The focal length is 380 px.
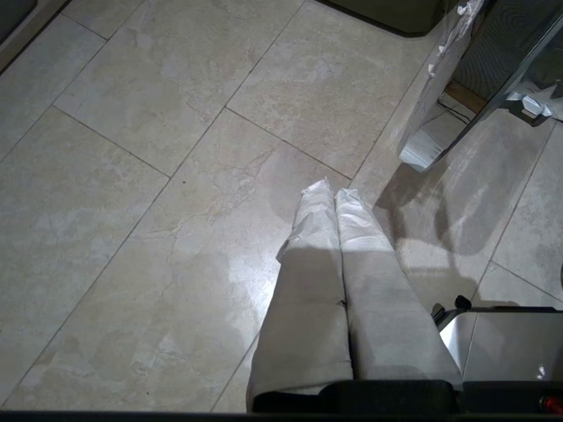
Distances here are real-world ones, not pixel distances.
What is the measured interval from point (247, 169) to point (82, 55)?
491 millimetres

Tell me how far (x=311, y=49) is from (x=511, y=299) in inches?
28.48

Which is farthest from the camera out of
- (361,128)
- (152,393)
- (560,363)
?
(361,128)

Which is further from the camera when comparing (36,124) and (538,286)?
(36,124)

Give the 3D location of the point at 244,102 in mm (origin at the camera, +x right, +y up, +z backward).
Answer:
(-86, 251, -893)

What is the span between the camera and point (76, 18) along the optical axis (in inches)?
37.51

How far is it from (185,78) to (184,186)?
0.879 feet

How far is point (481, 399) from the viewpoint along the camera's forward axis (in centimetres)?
48.8

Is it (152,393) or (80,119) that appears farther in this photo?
(80,119)

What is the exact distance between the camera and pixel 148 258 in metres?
0.80

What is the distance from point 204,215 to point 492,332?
577 millimetres

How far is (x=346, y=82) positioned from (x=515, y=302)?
0.61 m

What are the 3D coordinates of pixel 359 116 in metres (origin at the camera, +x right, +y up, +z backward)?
(0.180, 0.218, -0.879)

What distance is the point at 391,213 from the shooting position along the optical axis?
816 millimetres

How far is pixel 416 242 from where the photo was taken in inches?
31.43

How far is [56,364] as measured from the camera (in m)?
0.75

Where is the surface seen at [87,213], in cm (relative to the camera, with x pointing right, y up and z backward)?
(-41.4, -0.6, -82.8)

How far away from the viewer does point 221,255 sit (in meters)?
0.80

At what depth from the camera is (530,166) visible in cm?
83.5

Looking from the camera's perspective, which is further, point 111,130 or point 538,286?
point 111,130

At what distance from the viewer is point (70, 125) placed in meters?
0.88

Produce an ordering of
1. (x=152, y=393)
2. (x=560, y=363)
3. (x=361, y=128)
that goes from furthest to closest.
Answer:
(x=361, y=128) > (x=152, y=393) > (x=560, y=363)

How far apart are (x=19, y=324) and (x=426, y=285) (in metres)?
0.83
